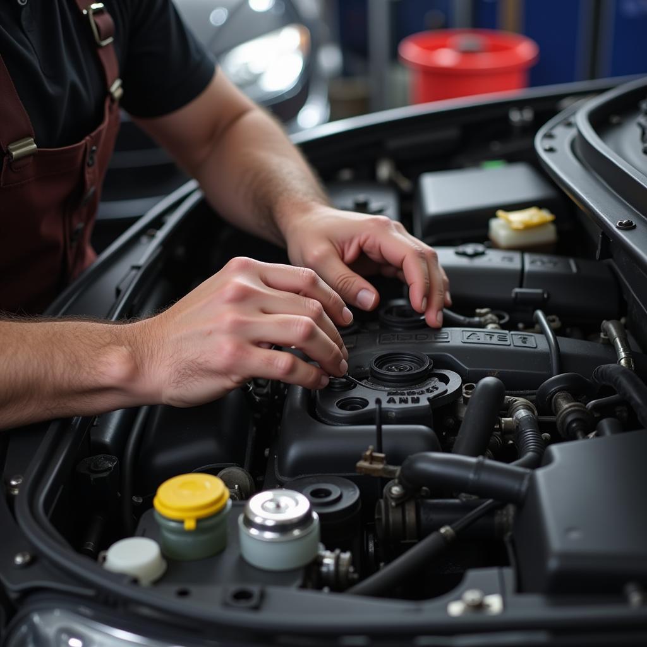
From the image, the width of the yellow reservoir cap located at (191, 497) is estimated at 2.4 in.
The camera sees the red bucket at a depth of 127.0 in.
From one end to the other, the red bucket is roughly 13.3 in.
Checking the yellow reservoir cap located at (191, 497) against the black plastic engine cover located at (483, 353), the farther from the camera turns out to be the black plastic engine cover.
